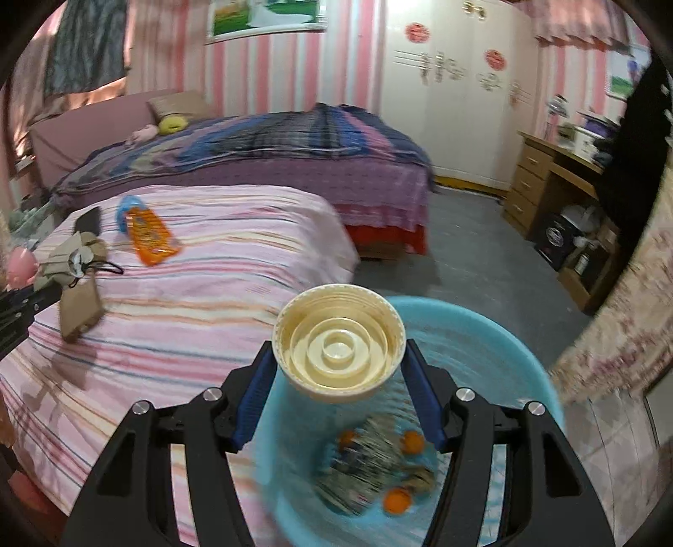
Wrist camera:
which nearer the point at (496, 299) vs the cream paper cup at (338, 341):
the cream paper cup at (338, 341)
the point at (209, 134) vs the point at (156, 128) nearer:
the point at (209, 134)
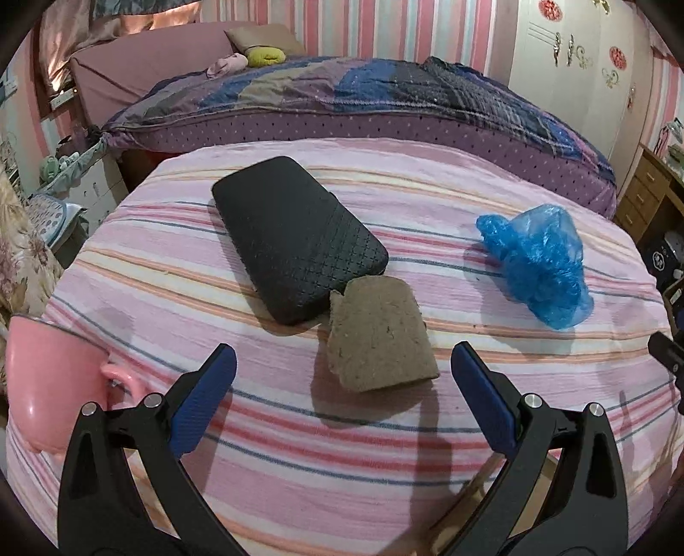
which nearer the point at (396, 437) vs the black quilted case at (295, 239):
the point at (396, 437)
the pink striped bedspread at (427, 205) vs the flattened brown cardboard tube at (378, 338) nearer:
the flattened brown cardboard tube
